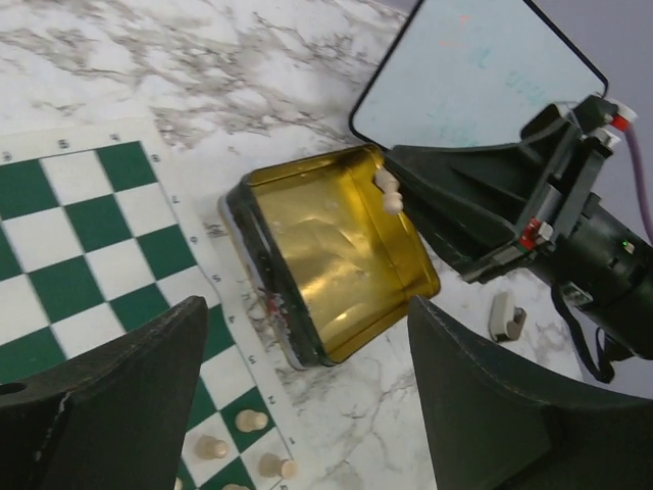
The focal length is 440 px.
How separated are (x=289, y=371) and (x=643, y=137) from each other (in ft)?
2.020

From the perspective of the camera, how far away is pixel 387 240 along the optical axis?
487mm

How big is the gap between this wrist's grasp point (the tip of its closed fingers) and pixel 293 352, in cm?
24.1

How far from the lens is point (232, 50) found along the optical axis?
448 millimetres

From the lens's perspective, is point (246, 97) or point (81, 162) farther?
point (246, 97)

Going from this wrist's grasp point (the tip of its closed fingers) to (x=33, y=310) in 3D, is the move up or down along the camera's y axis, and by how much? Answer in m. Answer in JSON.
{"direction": "down", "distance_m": 0.021}

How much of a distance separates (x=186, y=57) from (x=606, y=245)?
1.227 feet

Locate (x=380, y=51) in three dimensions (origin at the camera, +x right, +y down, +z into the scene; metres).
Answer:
(0.074, -0.266, 0.608)

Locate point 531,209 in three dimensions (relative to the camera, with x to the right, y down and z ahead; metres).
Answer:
(0.112, -0.019, 0.240)

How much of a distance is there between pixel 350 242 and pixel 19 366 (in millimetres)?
300

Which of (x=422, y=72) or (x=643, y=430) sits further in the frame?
(x=422, y=72)

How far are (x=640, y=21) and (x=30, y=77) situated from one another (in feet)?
2.492

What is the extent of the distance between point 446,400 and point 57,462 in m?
0.074

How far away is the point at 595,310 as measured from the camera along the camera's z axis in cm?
26.4

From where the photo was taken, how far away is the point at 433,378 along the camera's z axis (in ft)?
0.356

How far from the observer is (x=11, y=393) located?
0.070 m

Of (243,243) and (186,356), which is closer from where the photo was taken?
(186,356)

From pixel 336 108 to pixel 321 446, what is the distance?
361mm

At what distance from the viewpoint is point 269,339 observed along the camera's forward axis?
377 millimetres

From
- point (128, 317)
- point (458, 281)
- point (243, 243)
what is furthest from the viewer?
point (458, 281)

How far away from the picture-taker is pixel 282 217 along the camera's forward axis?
1.375 feet

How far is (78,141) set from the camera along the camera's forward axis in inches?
12.89

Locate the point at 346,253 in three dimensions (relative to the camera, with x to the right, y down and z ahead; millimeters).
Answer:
(20, 9, 454)

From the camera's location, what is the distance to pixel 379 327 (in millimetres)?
419

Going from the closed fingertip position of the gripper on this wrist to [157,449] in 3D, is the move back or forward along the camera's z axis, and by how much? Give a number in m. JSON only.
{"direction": "back", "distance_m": 0.049}

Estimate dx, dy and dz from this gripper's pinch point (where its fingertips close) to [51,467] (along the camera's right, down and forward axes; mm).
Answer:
(-32, 11, -87)

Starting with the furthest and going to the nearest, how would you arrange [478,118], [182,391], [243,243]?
[478,118]
[243,243]
[182,391]
